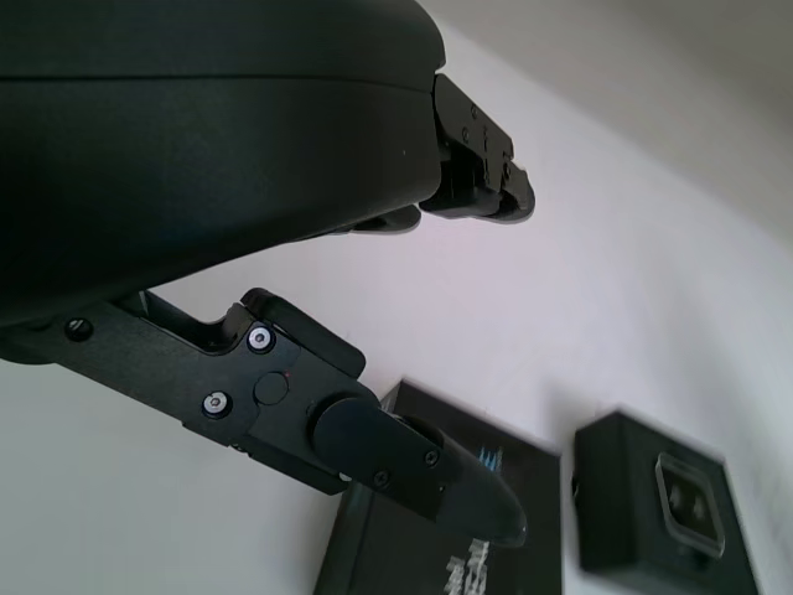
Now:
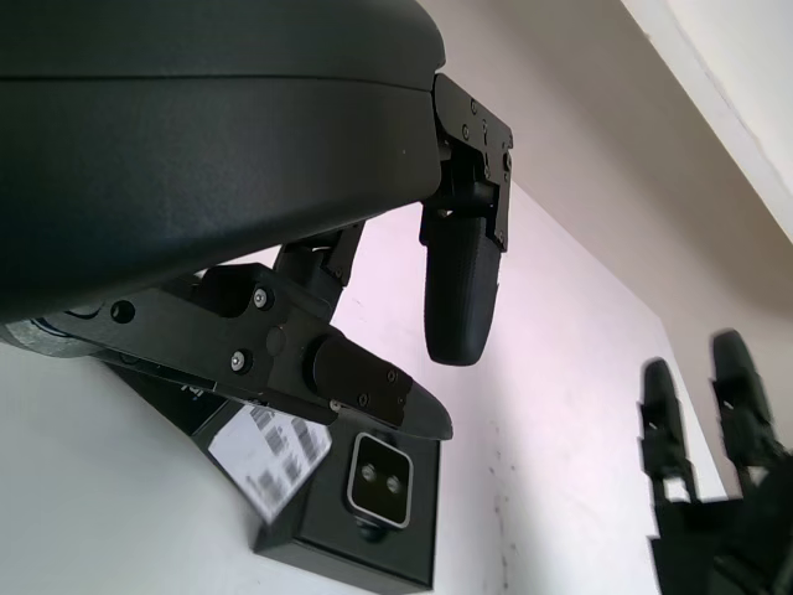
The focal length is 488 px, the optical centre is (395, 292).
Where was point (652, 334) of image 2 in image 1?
out of view
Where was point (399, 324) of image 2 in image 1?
[652, 332]
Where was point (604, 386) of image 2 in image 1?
out of view
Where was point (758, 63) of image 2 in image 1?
out of view
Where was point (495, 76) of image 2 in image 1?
[690, 60]
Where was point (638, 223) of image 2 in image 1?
out of view
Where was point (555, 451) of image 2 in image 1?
out of view
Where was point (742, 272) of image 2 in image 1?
out of view
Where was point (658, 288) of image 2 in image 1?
out of view
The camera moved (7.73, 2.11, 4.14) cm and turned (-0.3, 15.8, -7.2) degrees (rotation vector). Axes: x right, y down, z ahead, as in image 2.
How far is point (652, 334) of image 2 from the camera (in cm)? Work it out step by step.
In image 1: out of view, so can't triangulate
Depth ≈ 65.3 cm
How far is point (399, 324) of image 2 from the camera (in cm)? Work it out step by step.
In image 1: (652, 332)
Lens distortion: small
Without the rotation = (652, 332) rotated by (0.3, -15.8, 7.2) degrees = (493, 347)
Shift in x = 493 - 399 = 94 px
Pixels from centre = 493 - 395 = 98 px
Depth = (focal length * move right - pixels from centre * move ahead) / shift = (488 * 7.73 - 98 * 4.14) / 94 = (3772.24 - 405.72) / 94 = 3366.52 / 94 = 35.8 cm
